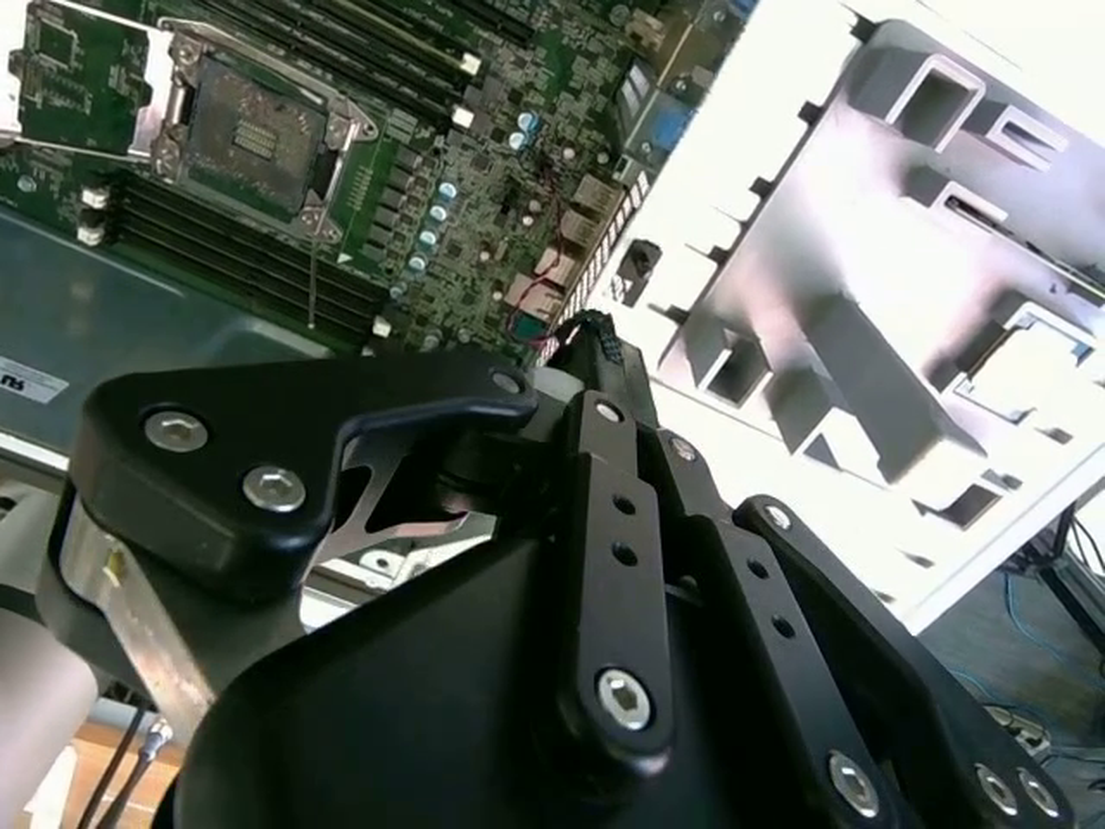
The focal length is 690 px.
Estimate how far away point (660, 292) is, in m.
0.38
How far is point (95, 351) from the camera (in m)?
0.30
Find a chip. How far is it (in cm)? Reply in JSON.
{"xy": [254, 139], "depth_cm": 32.1}
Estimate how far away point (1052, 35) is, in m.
0.30
